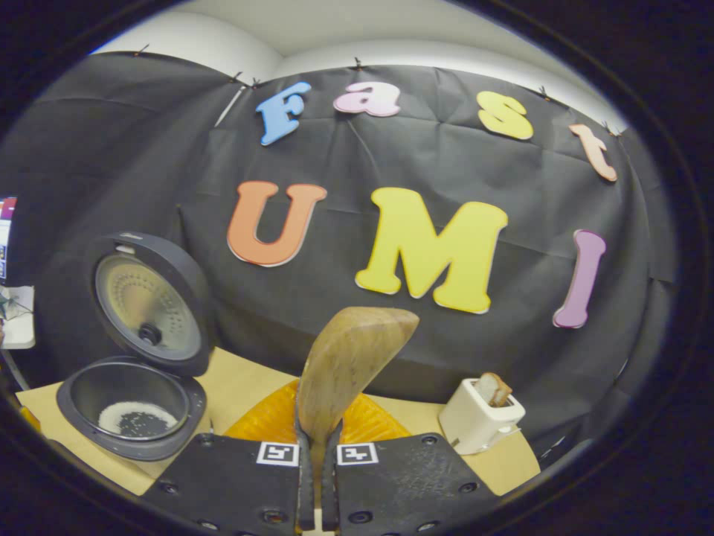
The distance between the lens and the bread slice @ (x=494, y=387) is 42.9cm.
The Euclidean distance from the bread slice @ (x=494, y=387) to the spoon @ (x=352, y=365) measures 53.9cm.
In this image, the depth of the spoon @ (x=352, y=365) is roughly 8.3cm.
Looking through the camera, the spot at (x=367, y=161) is about 68.4cm away.
Looking through the camera, the spot at (x=275, y=204) is about 74.5cm away.
Taking depth into account, the spot at (x=367, y=161) and the spot at (x=239, y=228) are 48.2cm apart.
The z-distance from the camera to the spot at (x=424, y=405) is 59.9cm.
In terms of distance to the camera, between the spot at (x=386, y=402) and the spot at (x=392, y=334) the larger belongs to the spot at (x=386, y=402).
